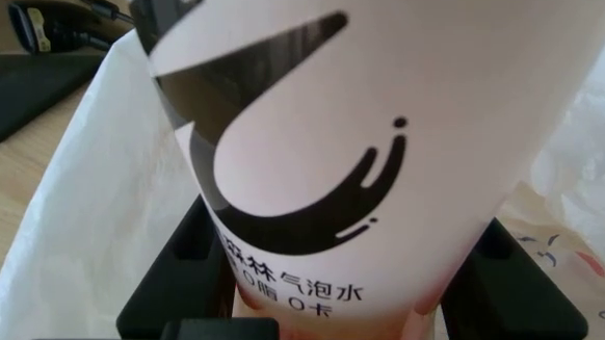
- the spot at pixel x=349, y=257 range from camera (centimetres): 6.1
- the spot at pixel x=94, y=60 camera range (centimetres): 42.1
- the spot at pixel x=444, y=251/the spot at pixel x=81, y=286 closer to camera: spot at pixel x=444, y=251
- estimated 3D distance, the spot at pixel x=81, y=286 to the spot at pixel x=94, y=60 (centimetres): 39.1
- distance camera to the spot at pixel x=128, y=198 (centimetres): 14.0
- the spot at pixel x=153, y=157 distance from viewpoint (centimetres): 14.7
- lens-to-spot at pixel x=135, y=250 distance (centimetres): 14.5
